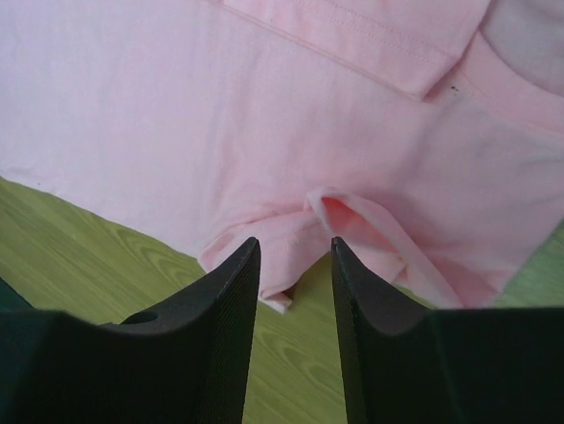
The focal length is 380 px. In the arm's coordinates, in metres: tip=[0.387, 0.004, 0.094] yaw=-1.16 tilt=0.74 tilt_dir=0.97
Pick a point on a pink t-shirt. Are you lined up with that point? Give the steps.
Pink t-shirt: at (290, 105)
Where the gripper would land if it went straight down: (340, 210)
Error right in the image ≈ -0.042 m
Error up in the image ≈ 0.052 m
Image right, in the arm's axes = (cos(yaw), sin(yaw)) = (cos(-1.16), sin(-1.16)) = (0.399, -0.917)
Image up, in the arm's axes = (-sin(yaw), cos(yaw)) = (0.917, 0.399)
Move = error right × image right + error up × image up = -0.042 × (0.399, -0.917) + 0.052 × (0.917, 0.399) = (0.031, 0.059) m
Target = tip + move = (0.387, 0.004) + (0.031, 0.059) = (0.418, 0.063) m
Length of the move = √(0.031² + 0.059²) = 0.067 m
Lined up (within 0.02 m)? 0.067 ≥ 0.02, so no
